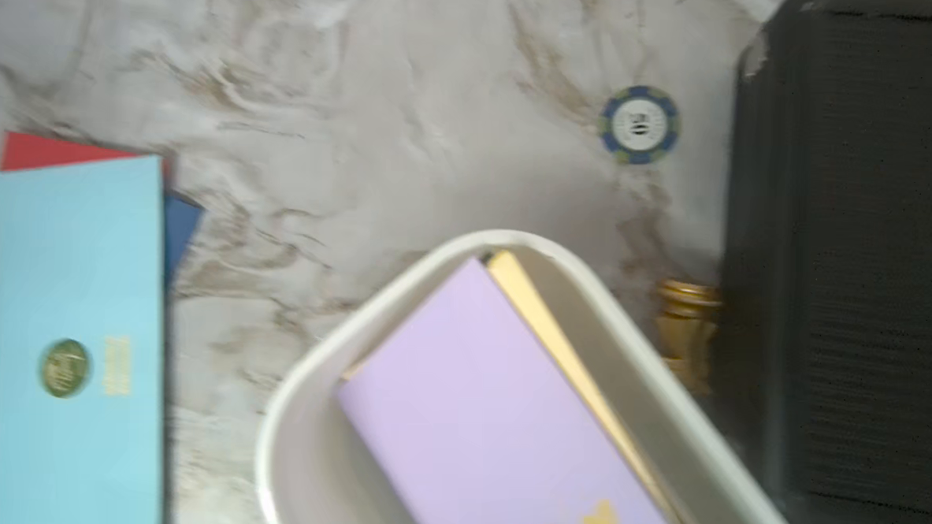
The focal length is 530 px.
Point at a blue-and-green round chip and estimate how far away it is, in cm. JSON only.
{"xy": [639, 119], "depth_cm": 28.2}
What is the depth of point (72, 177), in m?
0.32
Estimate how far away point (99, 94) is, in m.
0.32
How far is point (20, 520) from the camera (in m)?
0.29
